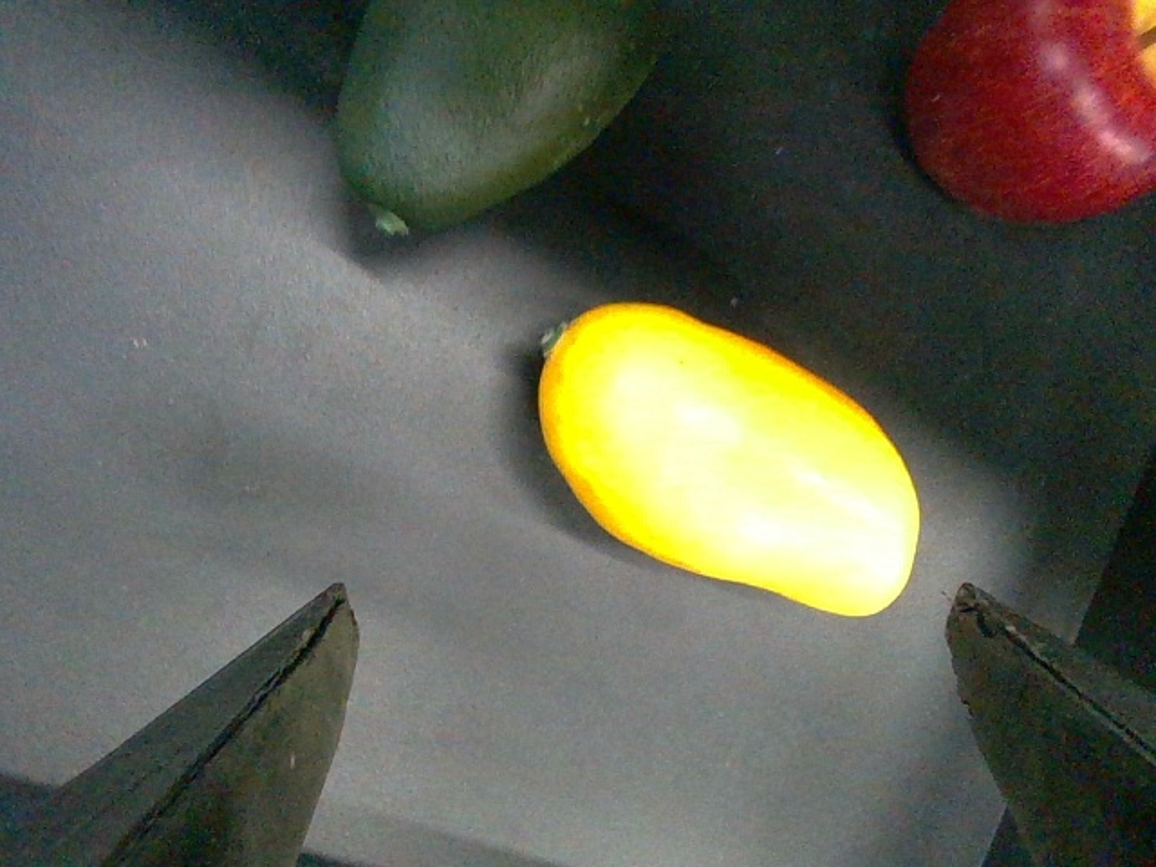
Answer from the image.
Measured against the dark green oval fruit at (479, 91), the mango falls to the right in the image.
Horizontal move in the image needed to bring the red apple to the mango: left.
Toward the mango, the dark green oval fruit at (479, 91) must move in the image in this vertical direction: down.
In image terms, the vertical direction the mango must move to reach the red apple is up.
